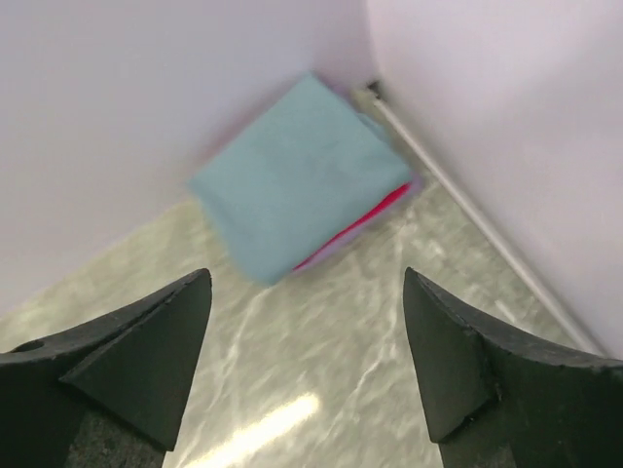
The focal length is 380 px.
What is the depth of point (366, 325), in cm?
49.5
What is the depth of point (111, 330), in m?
0.09
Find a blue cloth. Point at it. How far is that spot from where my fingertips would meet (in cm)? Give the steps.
Where the fingertips would meet: pixel (305, 279), depth ≈ 14.9 cm
Blue cloth: pixel (308, 168), depth ≈ 50.4 cm
Ahead = object depth − fingertip depth = 50.4 − 14.9 = 35.5 cm
Right of the fingertips ≈ -1.0 cm
Down from the fingertips ≈ -10.3 cm
Distance = √(ahead² + right² + down²) = √(35.5² + (-1.0)² + (-10.3)²) = 37.0 cm
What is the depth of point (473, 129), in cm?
43.1
